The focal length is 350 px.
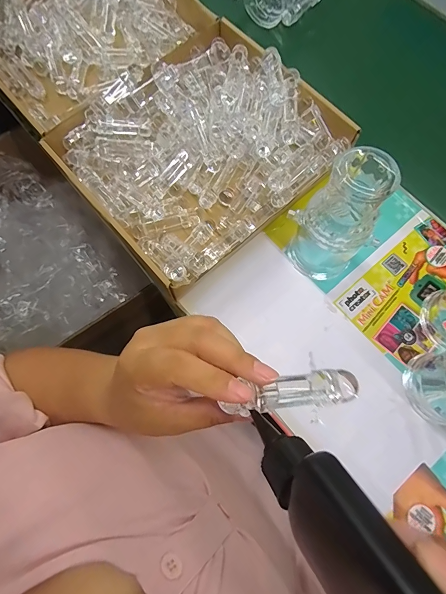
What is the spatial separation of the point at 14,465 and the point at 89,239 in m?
0.524

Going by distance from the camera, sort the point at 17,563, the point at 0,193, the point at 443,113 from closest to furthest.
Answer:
the point at 17,563, the point at 443,113, the point at 0,193

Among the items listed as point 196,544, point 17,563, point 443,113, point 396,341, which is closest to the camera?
point 17,563

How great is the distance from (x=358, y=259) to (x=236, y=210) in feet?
0.560

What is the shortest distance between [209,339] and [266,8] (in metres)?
0.621

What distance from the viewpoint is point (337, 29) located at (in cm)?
60.4

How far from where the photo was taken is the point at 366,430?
0.393 metres

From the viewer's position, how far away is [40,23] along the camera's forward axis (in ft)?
1.712

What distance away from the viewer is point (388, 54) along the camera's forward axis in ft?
1.969

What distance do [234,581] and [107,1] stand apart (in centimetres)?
74.6

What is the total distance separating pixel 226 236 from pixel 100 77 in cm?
33.5

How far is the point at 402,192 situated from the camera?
0.471 metres

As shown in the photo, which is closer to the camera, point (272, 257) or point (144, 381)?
point (144, 381)

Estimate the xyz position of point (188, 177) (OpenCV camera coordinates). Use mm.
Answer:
(-46, -160, 464)

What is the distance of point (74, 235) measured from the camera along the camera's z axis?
2.211 ft

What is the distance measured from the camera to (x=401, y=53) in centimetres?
59.4

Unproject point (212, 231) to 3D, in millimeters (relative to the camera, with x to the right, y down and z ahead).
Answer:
(-14, -84, 450)

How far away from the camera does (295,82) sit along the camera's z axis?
0.447m

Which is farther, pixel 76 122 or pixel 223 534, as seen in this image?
pixel 76 122

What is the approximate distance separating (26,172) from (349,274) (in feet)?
2.153

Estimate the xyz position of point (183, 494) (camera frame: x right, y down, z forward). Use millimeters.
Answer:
(-31, 157, 277)

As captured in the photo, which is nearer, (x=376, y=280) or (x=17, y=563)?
(x=17, y=563)

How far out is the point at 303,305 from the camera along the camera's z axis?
432 millimetres
